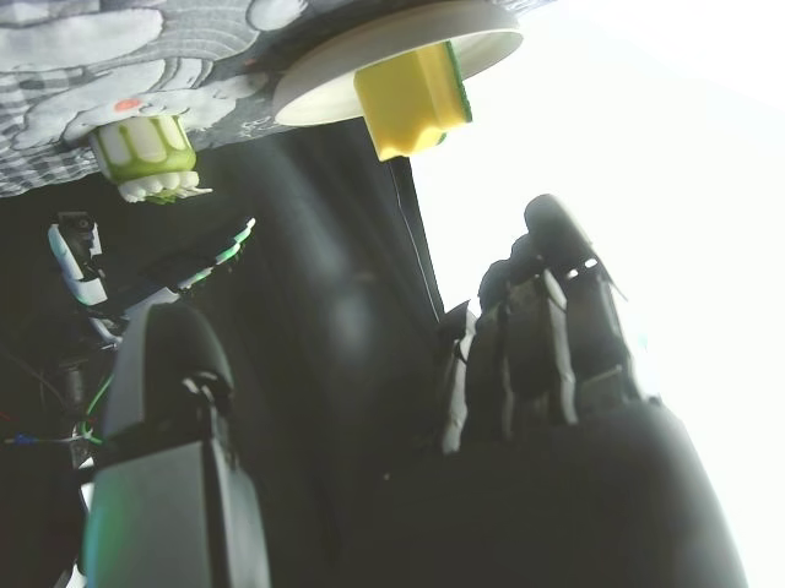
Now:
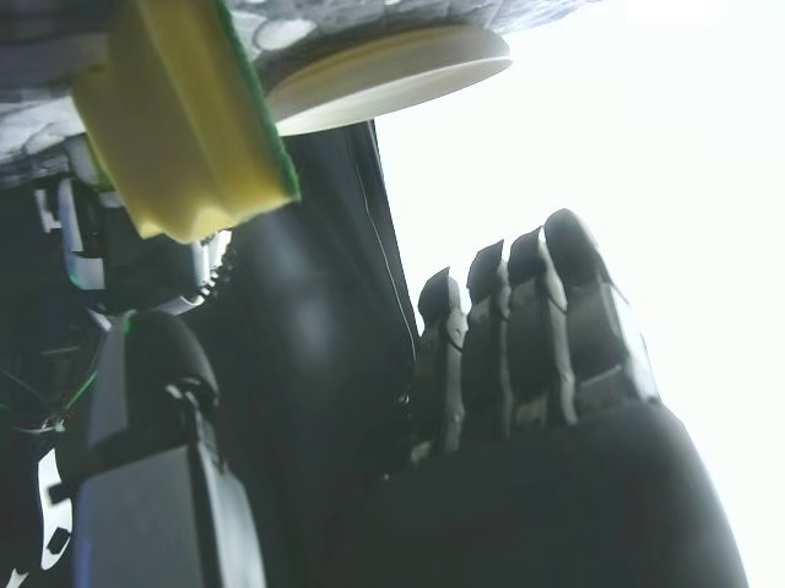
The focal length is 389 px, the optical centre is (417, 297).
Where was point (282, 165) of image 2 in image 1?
moved
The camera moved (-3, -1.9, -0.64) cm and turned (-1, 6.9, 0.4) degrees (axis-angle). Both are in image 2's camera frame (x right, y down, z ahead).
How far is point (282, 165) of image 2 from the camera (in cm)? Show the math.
Same point in image 1: it moved, so can't triangulate
Depth ≈ 13.4 cm
